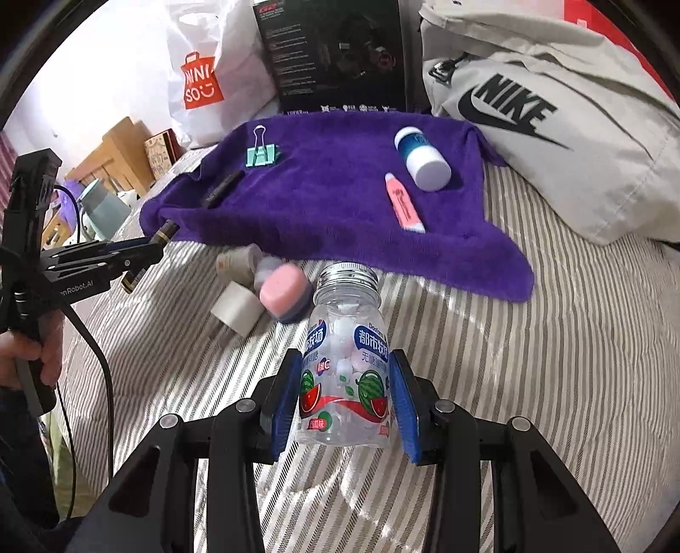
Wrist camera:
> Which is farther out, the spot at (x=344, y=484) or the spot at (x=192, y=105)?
the spot at (x=192, y=105)
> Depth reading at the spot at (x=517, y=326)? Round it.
about 15 cm
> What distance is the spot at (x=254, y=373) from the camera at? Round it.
about 16 cm
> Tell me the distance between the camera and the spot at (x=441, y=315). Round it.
about 16 cm
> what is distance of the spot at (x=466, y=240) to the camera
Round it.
about 15 cm
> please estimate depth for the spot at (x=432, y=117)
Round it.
about 25 cm
